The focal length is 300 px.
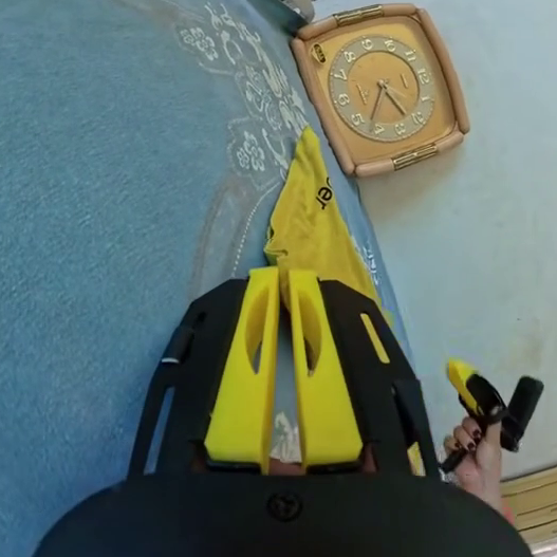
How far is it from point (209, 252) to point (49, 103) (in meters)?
0.15

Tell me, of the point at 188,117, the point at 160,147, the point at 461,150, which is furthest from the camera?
the point at 461,150

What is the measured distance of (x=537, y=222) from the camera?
82.0 centimetres

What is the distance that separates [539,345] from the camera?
998mm

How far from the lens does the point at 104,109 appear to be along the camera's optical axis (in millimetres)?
154

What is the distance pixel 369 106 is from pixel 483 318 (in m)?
0.94

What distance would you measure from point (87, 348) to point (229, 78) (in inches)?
13.88

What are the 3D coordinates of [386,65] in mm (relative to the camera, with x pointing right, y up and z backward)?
(321, 645, -723)

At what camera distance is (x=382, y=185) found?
97.7cm

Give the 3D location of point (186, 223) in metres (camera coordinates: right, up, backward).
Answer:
(-0.065, 0.039, -0.203)

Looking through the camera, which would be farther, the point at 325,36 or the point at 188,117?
the point at 325,36

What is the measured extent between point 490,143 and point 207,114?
98.9 cm

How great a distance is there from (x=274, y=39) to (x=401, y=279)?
93.4 centimetres

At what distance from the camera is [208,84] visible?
0.908 feet

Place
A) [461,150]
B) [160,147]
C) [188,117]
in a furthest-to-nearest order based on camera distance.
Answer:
[461,150], [188,117], [160,147]

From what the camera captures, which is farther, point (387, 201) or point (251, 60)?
point (387, 201)

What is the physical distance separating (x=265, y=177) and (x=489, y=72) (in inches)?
38.37

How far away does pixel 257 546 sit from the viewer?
0.131ft

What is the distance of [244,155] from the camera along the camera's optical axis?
1.012ft

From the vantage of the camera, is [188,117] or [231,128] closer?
[188,117]

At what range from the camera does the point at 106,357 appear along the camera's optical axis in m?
0.12

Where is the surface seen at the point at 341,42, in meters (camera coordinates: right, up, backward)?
(0.182, 0.694, -0.699)

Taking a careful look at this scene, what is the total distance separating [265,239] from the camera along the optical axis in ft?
0.99
